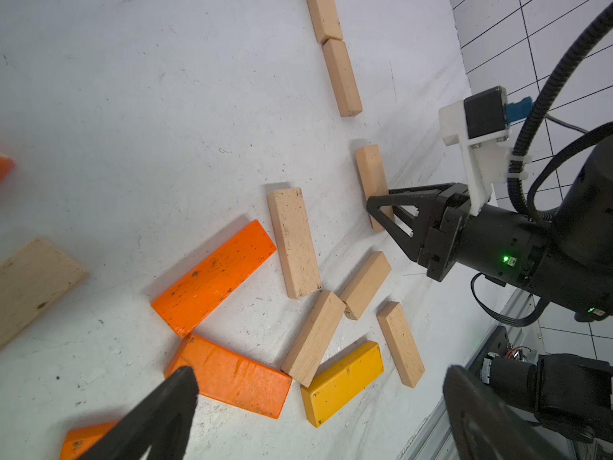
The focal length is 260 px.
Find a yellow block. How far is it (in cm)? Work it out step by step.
Location: (346, 379)
Endpoints: (305, 410), (380, 352)
Size in pixels = sqrt((380 - 305)^2 + (410 - 352)^2) = 95 px
Actual size ≈ 9.2 cm
Depth = focal length * actual size / size in pixels = 260 * 9.2 / 95 = 25.2 cm
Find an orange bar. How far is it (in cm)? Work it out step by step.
Location: (198, 293)
Endpoints: (202, 261), (231, 292)
Size in pixels = sqrt((231 - 202)^2 + (292 - 261)^2) = 42 px
Actual size ≈ 2.9 cm
Depth = focal length * actual size / size in pixels = 260 * 2.9 / 42 = 18.0 cm
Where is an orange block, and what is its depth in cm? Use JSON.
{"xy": [236, 380], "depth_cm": 18.2}
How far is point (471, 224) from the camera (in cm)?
22.5
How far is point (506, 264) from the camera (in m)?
0.21
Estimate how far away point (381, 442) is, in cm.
27.6
